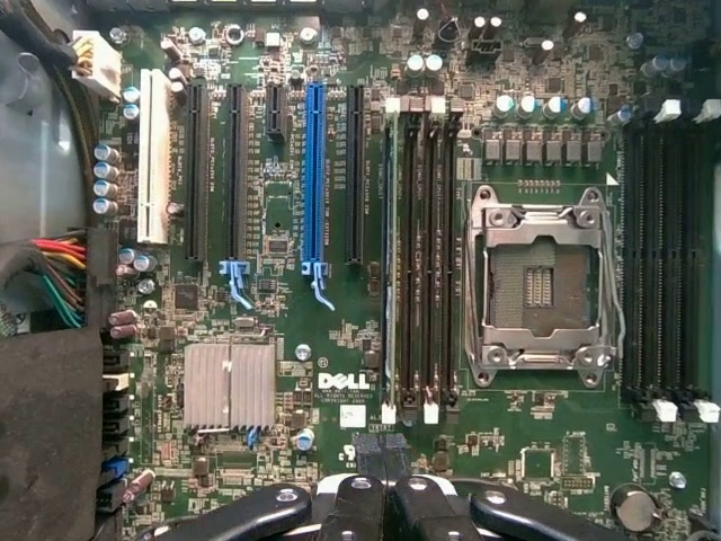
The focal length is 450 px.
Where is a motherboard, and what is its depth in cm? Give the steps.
Location: (414, 222)
Endpoints: (117, 265), (708, 270)
Size in pixels = √((708 - 117)² + (270 - 265)²) = 591 px
Physical size ≈ 30.5 cm
Distance = focal length · physical size / size in pixels = 450 · 30.5 / 591 = 23.2 cm
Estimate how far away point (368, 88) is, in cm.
23.2
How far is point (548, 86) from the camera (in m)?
0.231
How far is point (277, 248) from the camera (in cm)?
23.1
